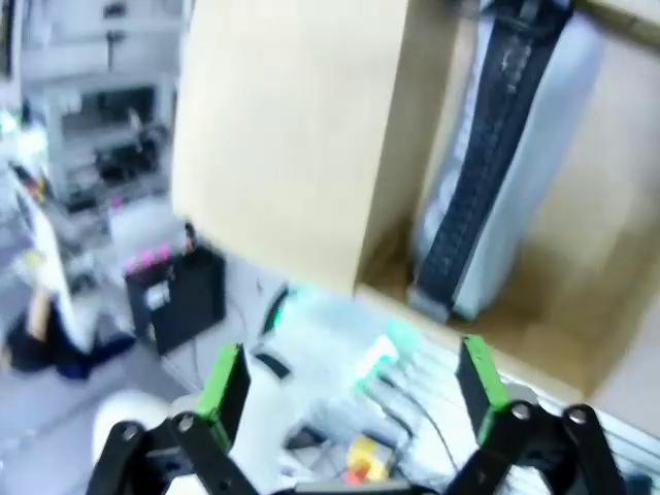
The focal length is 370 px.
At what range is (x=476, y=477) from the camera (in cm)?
7.1

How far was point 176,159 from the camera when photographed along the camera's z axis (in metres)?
0.32

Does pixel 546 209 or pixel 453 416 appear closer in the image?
pixel 546 209

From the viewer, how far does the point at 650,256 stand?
184 mm

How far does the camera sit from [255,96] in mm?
245

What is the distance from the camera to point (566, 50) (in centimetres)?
13.5

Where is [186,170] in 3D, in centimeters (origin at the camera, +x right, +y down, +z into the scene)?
(-12.7, -7.5, 31.2)

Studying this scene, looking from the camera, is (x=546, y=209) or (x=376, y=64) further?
(x=546, y=209)

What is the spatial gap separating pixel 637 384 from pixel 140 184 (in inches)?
85.05

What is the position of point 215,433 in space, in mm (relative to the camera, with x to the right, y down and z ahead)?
(-31, 49, 92)

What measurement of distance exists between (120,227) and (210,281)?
601 mm

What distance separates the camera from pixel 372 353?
0.52m

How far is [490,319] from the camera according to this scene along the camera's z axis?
0.26 m

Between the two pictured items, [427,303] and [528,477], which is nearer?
[427,303]

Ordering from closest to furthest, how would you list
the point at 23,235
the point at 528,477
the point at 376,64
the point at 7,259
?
the point at 376,64 → the point at 528,477 → the point at 23,235 → the point at 7,259

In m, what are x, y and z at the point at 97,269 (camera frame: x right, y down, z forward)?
(-1.251, 0.079, 1.760)

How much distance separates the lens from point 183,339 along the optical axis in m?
1.98

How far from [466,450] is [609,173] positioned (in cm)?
51.6

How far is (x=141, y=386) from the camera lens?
3.05 meters

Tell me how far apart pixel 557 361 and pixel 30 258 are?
230.5 cm

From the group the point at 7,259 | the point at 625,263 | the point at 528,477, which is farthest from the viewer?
the point at 7,259

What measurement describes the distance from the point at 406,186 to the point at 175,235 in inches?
84.03

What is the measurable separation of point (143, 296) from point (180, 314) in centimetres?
26.2
